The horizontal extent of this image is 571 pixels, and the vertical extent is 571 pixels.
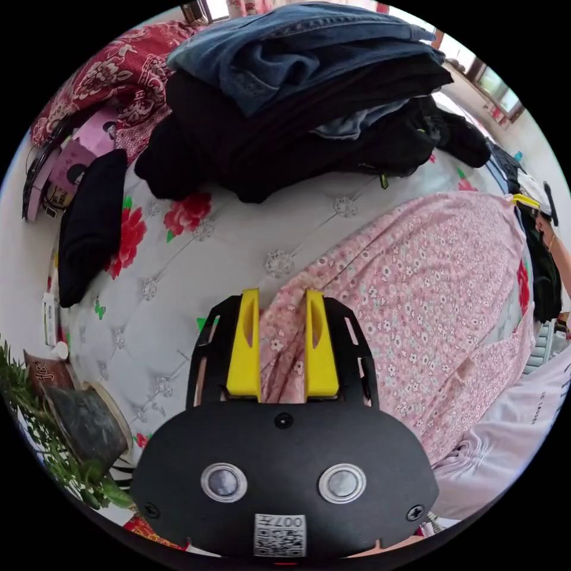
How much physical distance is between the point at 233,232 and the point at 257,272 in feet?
0.19

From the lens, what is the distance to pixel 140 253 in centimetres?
18.6

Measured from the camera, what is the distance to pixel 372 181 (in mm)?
186

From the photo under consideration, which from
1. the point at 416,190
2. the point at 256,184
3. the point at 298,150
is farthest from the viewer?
the point at 416,190

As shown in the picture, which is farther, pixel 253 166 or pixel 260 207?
pixel 260 207

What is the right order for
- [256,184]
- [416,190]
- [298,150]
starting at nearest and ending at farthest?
[298,150], [256,184], [416,190]

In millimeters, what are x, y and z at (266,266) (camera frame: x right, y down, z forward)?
(-22, -25, 178)

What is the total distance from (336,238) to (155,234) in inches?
9.68

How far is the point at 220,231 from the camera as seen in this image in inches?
7.23

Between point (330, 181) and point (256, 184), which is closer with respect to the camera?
point (256, 184)

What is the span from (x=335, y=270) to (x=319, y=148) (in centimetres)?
11.9

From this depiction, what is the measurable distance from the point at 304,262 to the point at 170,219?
19.5 cm

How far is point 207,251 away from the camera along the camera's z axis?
18.2 cm

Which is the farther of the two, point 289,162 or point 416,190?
point 416,190

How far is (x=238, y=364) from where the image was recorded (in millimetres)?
69

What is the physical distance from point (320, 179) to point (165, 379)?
33.5cm

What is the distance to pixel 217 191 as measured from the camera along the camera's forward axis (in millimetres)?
189

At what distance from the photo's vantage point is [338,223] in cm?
18.1

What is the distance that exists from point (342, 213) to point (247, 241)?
0.387 feet

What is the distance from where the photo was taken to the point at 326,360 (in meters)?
0.07

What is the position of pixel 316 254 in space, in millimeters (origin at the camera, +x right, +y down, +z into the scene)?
(32, -39, 178)

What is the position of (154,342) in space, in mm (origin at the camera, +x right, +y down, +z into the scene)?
(-176, 69, 174)

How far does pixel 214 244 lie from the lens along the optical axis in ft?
0.60
